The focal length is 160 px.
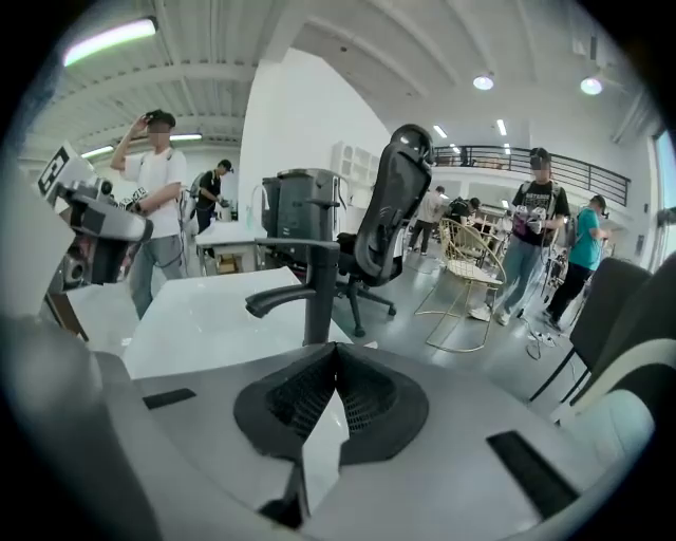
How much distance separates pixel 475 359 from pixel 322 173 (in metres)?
1.878

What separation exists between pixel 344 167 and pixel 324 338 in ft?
9.697

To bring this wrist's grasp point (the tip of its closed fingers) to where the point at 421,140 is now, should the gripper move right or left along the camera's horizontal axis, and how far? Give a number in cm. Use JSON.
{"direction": "right", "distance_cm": 40.6}

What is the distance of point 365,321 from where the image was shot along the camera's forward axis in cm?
102.4

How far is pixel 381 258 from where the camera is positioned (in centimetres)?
81.7

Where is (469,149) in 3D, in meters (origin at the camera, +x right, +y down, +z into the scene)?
(4.131, -3.751, 3.496)

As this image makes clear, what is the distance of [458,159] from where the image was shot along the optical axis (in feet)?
12.842

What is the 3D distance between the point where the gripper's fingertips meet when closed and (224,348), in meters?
0.240

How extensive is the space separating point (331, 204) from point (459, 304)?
60.35 inches

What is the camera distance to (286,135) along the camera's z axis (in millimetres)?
1805

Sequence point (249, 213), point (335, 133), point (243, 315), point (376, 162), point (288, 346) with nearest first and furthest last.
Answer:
1. point (288, 346)
2. point (243, 315)
3. point (249, 213)
4. point (335, 133)
5. point (376, 162)

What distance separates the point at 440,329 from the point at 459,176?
5.287 m

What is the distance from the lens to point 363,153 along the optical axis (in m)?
2.622

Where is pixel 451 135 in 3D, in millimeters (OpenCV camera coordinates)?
(4089, -4805, 4071)

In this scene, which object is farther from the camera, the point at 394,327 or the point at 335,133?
the point at 335,133

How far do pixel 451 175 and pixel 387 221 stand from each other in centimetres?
542.0

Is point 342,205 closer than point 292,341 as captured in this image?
No

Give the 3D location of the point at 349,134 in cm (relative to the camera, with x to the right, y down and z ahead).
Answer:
(18.5, -244.3, 242.8)

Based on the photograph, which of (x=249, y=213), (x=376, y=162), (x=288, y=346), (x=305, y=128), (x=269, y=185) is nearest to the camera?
(x=288, y=346)

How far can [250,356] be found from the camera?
22.5cm

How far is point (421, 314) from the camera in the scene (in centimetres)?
116.2

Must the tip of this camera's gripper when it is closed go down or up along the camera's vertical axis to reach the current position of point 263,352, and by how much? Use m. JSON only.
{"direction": "down", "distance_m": 0.091}

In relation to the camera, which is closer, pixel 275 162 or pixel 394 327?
pixel 394 327

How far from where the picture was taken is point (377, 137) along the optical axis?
2741 millimetres

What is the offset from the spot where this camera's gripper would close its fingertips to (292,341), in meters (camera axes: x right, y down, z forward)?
(-0.077, 0.080, 0.159)

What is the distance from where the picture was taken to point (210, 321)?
0.269 meters

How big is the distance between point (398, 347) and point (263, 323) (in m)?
0.809
